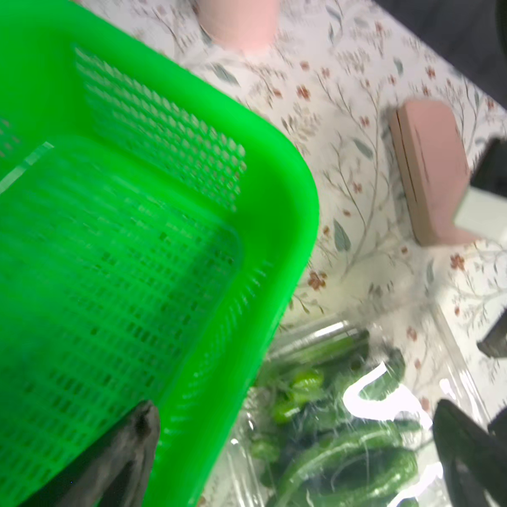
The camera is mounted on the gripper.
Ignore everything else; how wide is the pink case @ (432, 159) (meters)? 0.071 meters
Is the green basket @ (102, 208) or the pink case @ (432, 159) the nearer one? The green basket
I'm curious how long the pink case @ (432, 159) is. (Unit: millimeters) 162 millimeters
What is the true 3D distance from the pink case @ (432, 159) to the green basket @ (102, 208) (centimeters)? 32.3 centimeters
